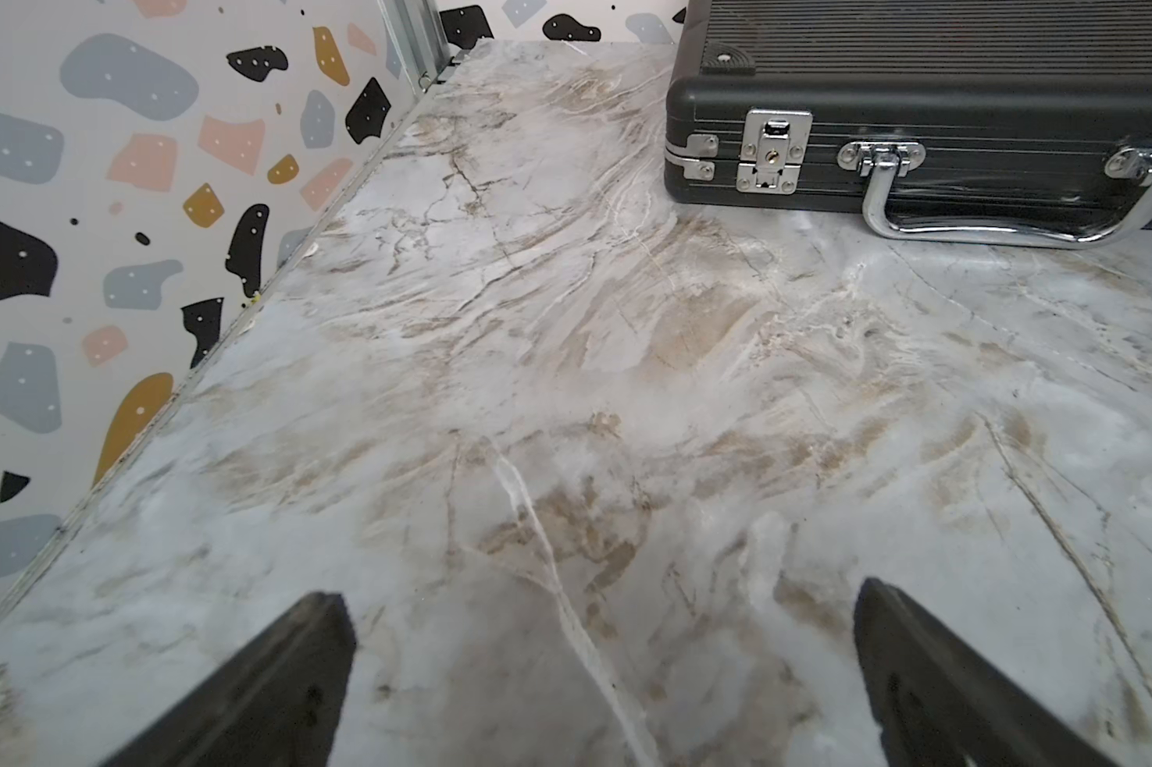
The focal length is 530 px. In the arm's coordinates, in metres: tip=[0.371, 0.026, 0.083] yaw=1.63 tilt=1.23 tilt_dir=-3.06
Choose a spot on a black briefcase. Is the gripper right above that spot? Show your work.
Black briefcase: pixel (998, 33)
Where the gripper would land: (626, 700)
Offset right in the image ≈ 0.183 m
Offset up in the image ≈ 0.224 m
Image right, in the arm's axes = (cos(yaw), sin(yaw)) = (cos(1.63), sin(1.63)) = (-0.059, 0.998)
Image up, in the arm's axes = (-sin(yaw), cos(yaw)) = (-0.998, -0.059)
Move = offset right × image right + offset up × image up = 0.183 × (-0.059, 0.998) + 0.224 × (-0.998, -0.059) = (-0.234, 0.169) m
New position = tip + move = (0.371, 0.026) + (-0.234, 0.169) = (0.137, 0.195) m
Length of the move = √((-0.234)² + 0.169²) = 0.289 m
Lined up (within 0.02 m)? 0.289 ≥ 0.02, so no
